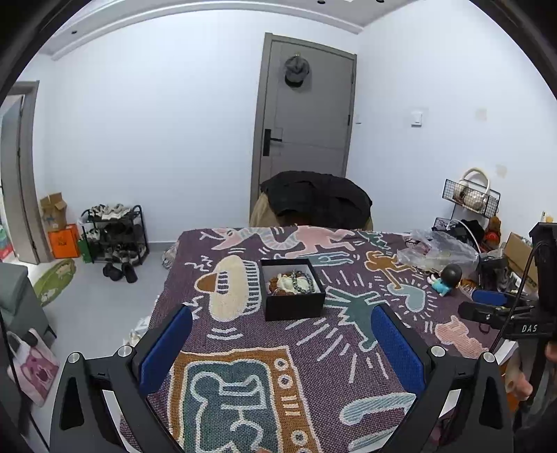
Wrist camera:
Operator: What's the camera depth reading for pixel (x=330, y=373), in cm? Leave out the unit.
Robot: 27.3
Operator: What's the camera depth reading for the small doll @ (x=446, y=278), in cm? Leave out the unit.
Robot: 42.7
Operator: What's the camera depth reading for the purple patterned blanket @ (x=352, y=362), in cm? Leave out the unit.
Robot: 28.9
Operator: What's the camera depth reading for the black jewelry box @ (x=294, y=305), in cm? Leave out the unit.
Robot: 35.7
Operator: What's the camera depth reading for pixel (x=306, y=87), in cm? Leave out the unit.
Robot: 150.7
